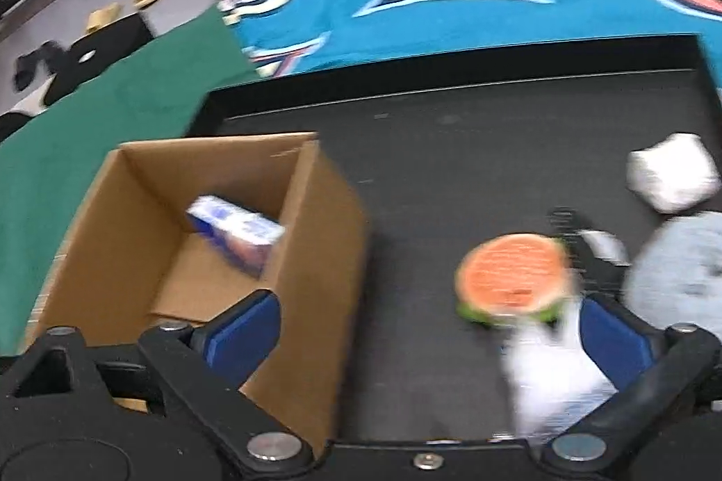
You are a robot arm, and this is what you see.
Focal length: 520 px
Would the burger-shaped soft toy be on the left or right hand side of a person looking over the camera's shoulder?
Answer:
right
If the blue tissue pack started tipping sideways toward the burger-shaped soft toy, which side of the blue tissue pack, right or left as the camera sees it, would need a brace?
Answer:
right
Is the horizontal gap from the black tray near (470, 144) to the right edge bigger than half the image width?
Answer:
no
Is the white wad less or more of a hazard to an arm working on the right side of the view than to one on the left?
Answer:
more
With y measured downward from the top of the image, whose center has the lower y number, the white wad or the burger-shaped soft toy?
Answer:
the white wad
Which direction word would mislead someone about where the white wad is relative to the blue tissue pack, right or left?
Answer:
left
